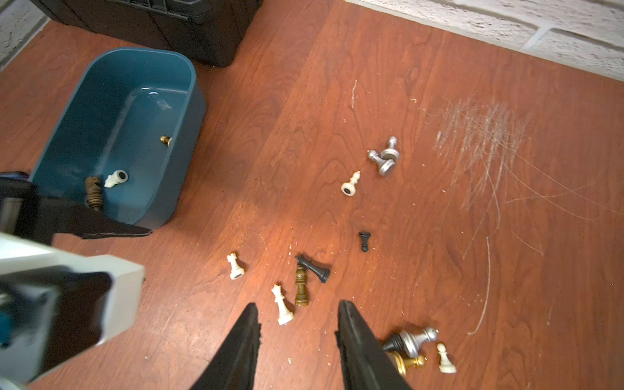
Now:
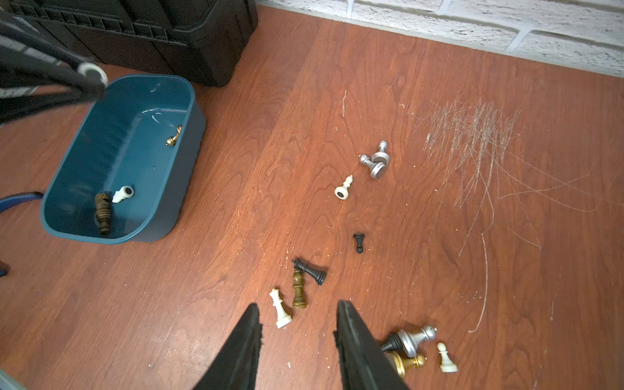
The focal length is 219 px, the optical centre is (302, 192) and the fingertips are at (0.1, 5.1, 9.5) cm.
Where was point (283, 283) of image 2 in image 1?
[285, 279]
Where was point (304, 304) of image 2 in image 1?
[306, 302]
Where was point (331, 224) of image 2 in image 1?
[336, 221]
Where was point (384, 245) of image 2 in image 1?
[389, 245]
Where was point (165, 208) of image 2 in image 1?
[164, 195]
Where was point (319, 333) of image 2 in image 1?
[321, 331]
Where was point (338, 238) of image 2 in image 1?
[343, 235]
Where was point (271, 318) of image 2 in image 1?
[272, 314]
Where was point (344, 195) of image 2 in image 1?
[351, 191]
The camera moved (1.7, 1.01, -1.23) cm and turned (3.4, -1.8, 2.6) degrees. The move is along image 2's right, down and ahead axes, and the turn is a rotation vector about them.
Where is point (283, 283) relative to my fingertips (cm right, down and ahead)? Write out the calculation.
Match in image 1: (285, 279)
Lens distortion: small
With the camera's turn undone = (285, 279) rotated by (-3.4, 1.8, -2.6) degrees = (296, 295)
Disparity in x = 296 - 283 = 13 px
Pixels from centre = 296 - 302 = -6 px
Depth = (focal length · move right - pixels from centre · move ahead) / disparity = (219 · 1.7 - (-6) · (-1.23)) / 13 = (372.3 - 7.38) / 13 = 364.92 / 13 = 28.1 cm
Right of the camera ≈ -2.4 cm
Down from the camera ≈ 11.0 cm
Offset = (right, down, depth) - fingertips = (-2.4, 11.0, 28.1) - (0.1, 5.1, 9.5) = (-2.5, 5.9, 18.6) cm
Between the fingers? no
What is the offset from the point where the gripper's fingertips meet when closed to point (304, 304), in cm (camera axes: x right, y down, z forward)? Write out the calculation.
Match in image 1: (306, 302)
Lens distortion: small
With the camera's turn undone = (306, 302) rotated by (-3.4, 1.8, -2.6) degrees = (319, 318)
Disparity in x = 319 - 304 = 15 px
Pixels from centre = 319 - 302 = 17 px
Depth = (focal length · move right - pixels from centre · move ahead) / disparity = (219 · 1.7 - 17 · (-1.23)) / 15 = (372.3 - (-20.91)) / 15 = 393.21 / 15 = 26.2 cm
Right of the camera ≈ 0.2 cm
Down from the camera ≈ 12.6 cm
Offset = (right, down, depth) - fingertips = (0.2, 12.6, 26.2) - (0.1, 5.1, 9.5) = (0.1, 7.5, 16.7) cm
Between the fingers? no
